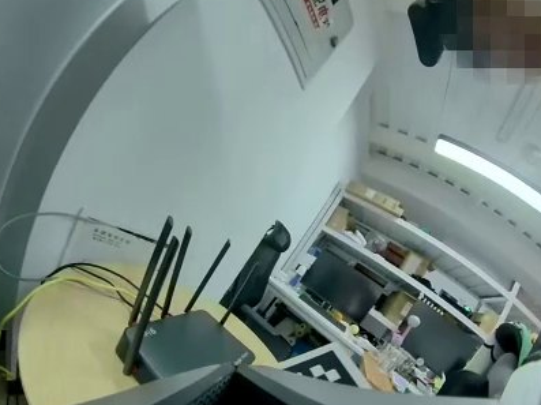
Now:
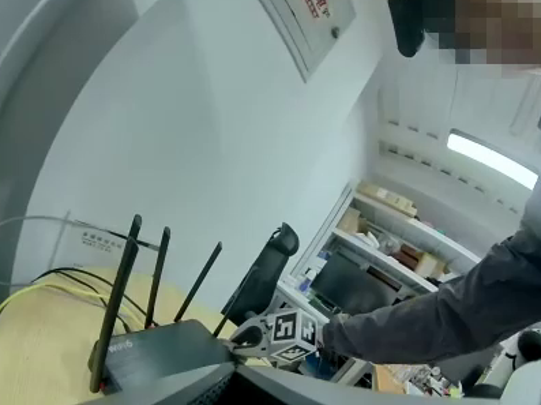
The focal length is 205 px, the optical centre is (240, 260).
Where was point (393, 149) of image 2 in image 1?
[382, 150]
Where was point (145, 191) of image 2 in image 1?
[153, 190]
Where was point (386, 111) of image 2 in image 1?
[377, 114]
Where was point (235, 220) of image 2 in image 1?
[233, 218]
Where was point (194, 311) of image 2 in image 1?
[202, 302]
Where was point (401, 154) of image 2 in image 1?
[390, 156]
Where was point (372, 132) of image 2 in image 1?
[363, 135]
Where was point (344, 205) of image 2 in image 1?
[333, 204]
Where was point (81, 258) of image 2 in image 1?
[91, 253]
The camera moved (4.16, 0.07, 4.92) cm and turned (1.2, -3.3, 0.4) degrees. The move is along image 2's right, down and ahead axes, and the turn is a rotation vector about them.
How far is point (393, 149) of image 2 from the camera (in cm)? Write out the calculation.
Match in image 1: (382, 150)
Lens distortion: too large to triangulate
Depth ≈ 208.4 cm
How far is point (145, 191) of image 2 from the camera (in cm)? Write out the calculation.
Match in image 1: (153, 190)
Lens distortion: too large to triangulate
Depth ≈ 51.3 cm
